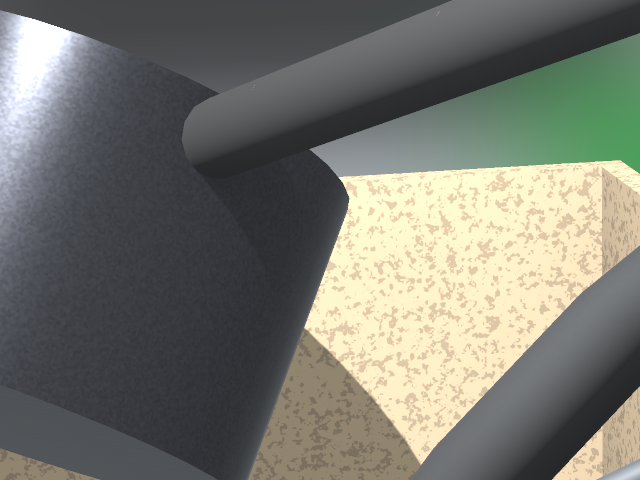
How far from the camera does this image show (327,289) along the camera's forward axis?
30.50 inches

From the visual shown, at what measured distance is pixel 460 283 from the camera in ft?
2.562

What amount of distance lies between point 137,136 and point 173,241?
1.17 inches

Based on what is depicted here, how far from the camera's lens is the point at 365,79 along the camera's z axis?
0.538 m

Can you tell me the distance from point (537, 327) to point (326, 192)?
0.565ft

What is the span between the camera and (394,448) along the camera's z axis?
791 mm

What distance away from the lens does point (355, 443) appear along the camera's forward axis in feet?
2.588

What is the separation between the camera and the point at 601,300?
0.257 meters

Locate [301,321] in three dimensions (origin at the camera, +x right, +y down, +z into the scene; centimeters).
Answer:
(-0.5, 2.4, 65.2)

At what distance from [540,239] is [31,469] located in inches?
7.69

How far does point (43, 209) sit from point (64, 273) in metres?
0.018

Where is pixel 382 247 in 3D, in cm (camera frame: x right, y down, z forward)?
(2.2, 0.3, 77.4)

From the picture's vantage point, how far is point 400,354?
0.784m

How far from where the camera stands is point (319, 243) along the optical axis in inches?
25.39

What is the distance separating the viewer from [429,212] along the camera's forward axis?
77.4 cm

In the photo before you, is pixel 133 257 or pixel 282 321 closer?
pixel 133 257

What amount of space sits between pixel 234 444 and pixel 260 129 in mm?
101

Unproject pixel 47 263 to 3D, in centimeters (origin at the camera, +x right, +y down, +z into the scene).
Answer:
(-7.1, 0.6, 58.2)

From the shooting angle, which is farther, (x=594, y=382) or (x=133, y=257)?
(x=133, y=257)

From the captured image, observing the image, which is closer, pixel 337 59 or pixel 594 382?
pixel 594 382

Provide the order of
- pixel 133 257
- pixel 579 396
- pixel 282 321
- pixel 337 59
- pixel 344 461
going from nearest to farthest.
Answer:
pixel 579 396, pixel 337 59, pixel 133 257, pixel 282 321, pixel 344 461

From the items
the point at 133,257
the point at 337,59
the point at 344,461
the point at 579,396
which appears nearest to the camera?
the point at 579,396
